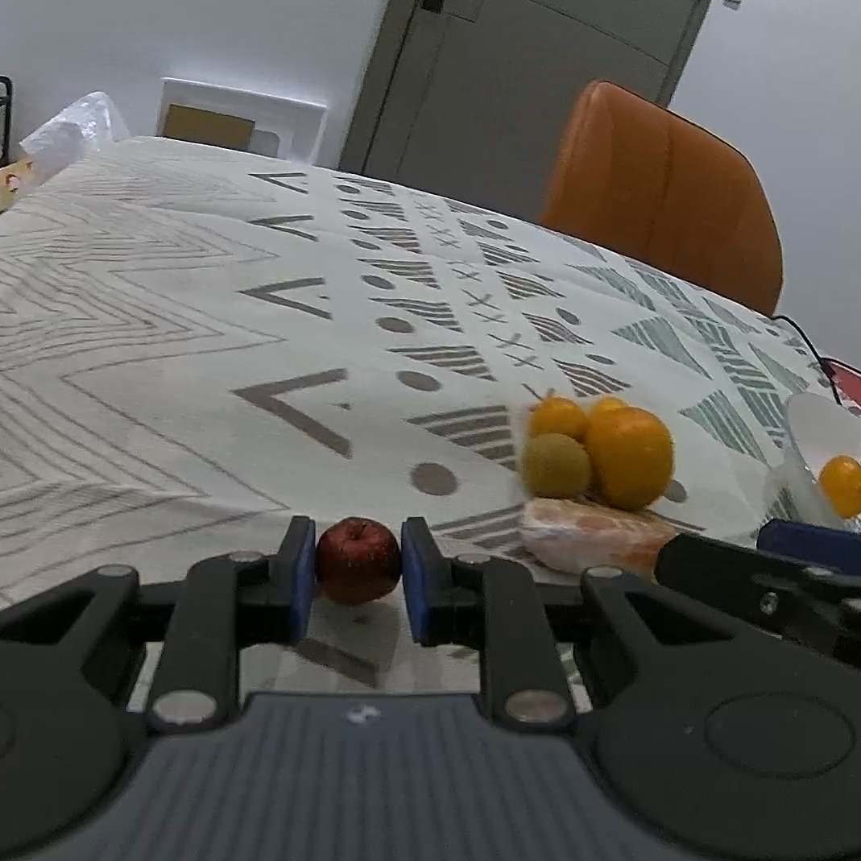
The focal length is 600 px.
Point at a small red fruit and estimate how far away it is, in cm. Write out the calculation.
Pixel: (358, 559)
Endpoints: (358, 518), (358, 605)
Span in pixels = 605 − 518 = 87 px
Real span ≈ 2.1 cm
Distance from the camera = focal length × real span ÷ span in pixels = 600 × 2.1 ÷ 87 = 14.5 cm
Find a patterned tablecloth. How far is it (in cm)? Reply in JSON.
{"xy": [62, 368], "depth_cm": 20.0}
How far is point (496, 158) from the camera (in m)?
1.624
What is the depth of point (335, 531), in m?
0.139
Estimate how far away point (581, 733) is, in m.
0.055
